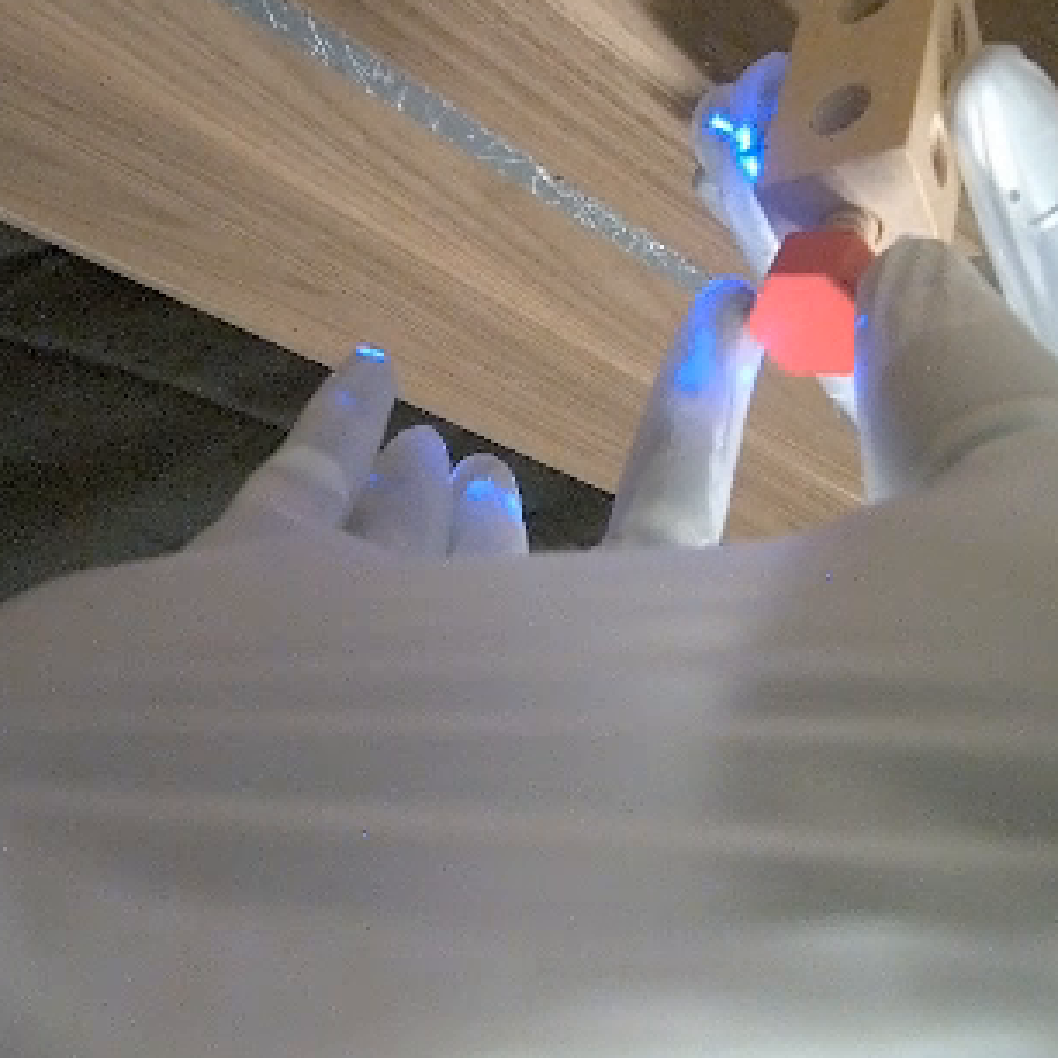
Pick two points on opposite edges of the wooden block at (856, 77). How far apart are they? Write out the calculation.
Physical size ~ 3.5 cm
Endpoints: (788, 70), (950, 88)
Size in the image = sqrt((950 - 788)**2 + (88 - 70)**2) = 163 px
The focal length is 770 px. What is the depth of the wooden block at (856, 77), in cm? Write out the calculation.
Distance from the camera = focal length * physical size / size in the image = 770 * 3.5 / 163 = 16.5 cm
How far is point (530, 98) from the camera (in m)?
0.306
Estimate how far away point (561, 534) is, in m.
0.650
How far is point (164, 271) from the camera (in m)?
0.469
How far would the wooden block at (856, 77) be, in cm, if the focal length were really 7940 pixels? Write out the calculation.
Distance from the camera = focal length * physical size / size in the image = 7940 * 3.5 / 163 = 170.5 cm
